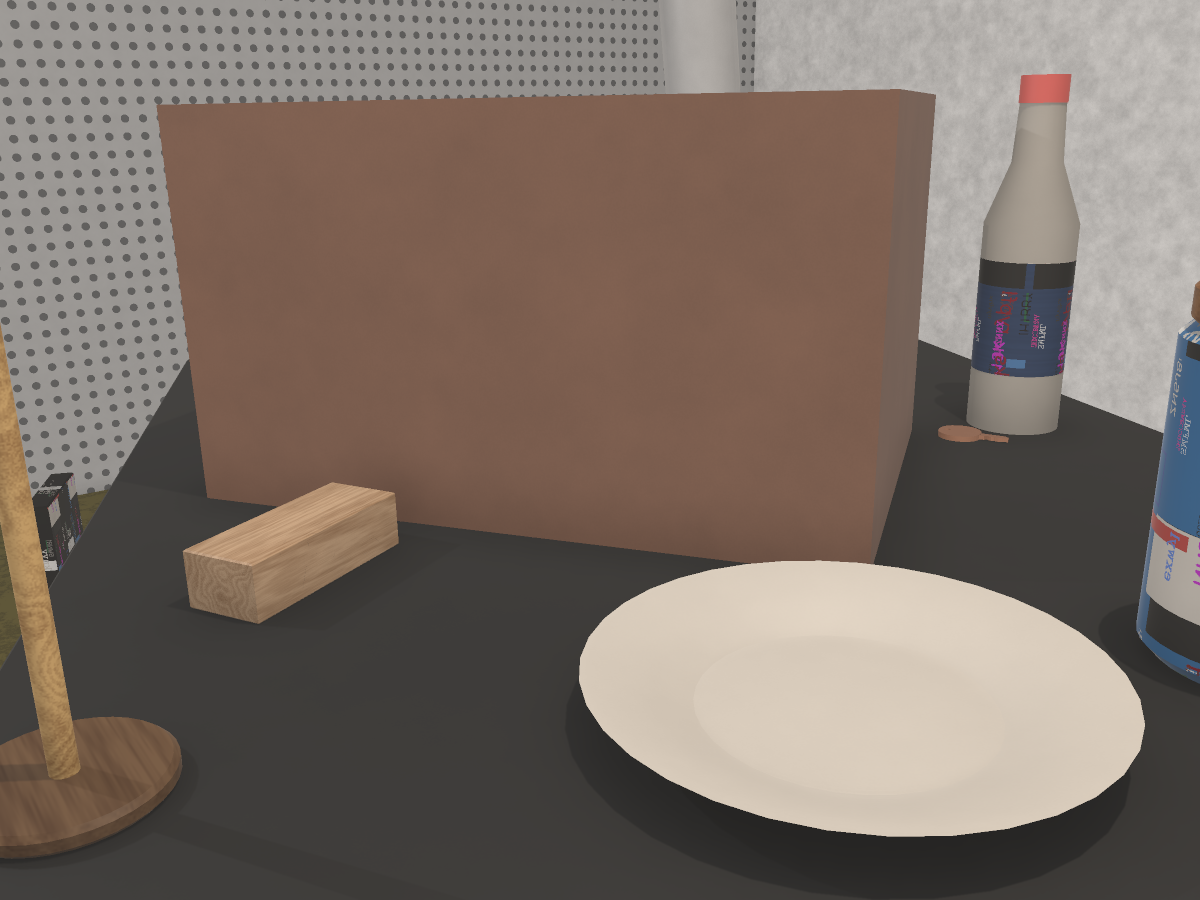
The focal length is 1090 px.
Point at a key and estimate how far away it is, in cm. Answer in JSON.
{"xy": [967, 434], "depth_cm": 72.6}
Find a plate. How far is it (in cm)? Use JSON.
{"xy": [861, 698], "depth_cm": 40.3}
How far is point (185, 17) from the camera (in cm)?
334.3
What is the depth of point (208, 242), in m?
0.588
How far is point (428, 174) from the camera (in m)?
0.533
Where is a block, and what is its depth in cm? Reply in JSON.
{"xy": [290, 551], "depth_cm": 49.1}
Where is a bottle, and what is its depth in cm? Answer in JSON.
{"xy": [1026, 273], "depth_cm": 70.5}
